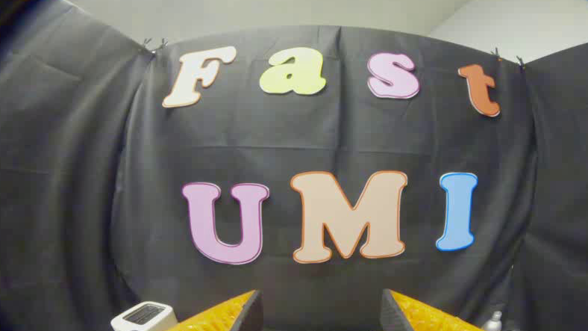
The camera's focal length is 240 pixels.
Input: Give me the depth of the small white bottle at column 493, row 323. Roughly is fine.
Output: 35 centimetres
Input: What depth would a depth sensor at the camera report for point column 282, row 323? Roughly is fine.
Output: 65 centimetres
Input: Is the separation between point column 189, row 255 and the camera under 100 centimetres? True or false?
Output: True
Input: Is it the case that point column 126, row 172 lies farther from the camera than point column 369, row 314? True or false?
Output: True
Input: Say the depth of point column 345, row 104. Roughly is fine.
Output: 79 centimetres
